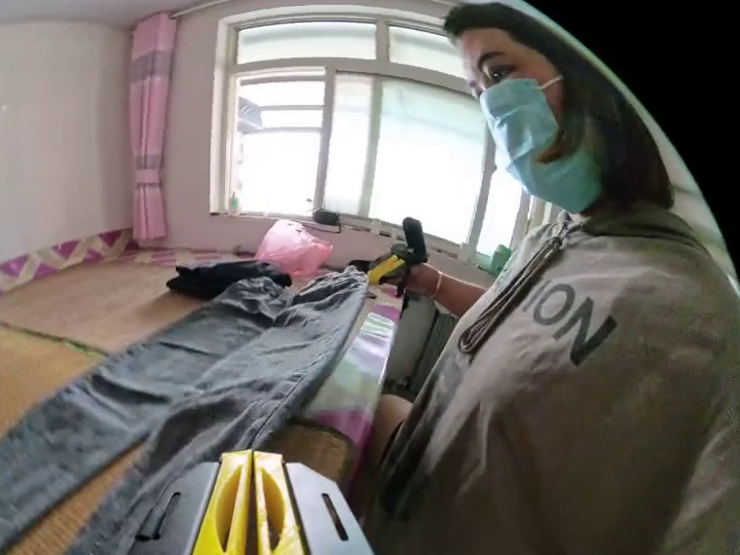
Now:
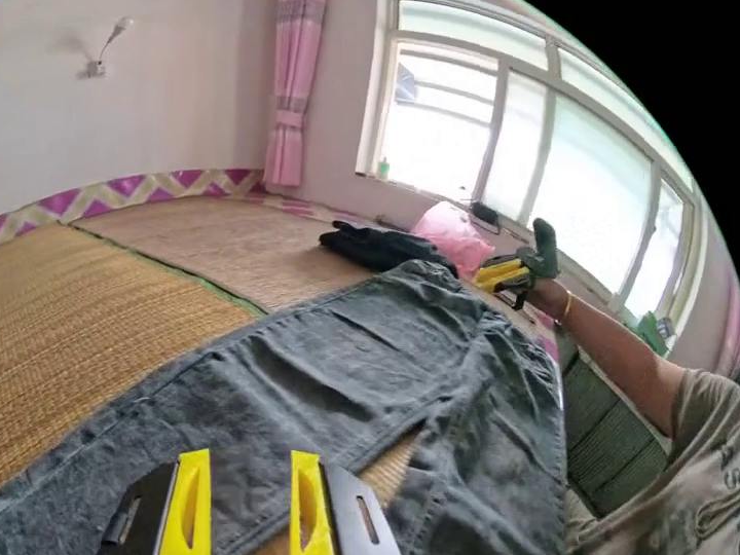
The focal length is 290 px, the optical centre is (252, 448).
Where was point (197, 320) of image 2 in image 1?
[60, 372]
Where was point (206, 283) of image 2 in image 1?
[69, 344]
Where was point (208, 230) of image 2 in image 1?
[80, 299]
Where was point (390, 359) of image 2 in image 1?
[201, 362]
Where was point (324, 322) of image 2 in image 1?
[151, 350]
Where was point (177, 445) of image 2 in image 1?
[43, 445]
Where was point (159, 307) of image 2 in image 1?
[37, 370]
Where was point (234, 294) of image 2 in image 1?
[88, 347]
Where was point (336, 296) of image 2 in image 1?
[166, 329]
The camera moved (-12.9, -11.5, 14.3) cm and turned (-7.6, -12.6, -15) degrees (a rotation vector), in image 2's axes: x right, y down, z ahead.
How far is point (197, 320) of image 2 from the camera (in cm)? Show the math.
Match in image 1: (60, 372)
Lens distortion: too large to triangulate
Depth by eye ≈ 38.3 cm
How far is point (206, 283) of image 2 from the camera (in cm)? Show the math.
Match in image 1: (69, 344)
Lens distortion: too large to triangulate
Depth by eye ≈ 46.8 cm
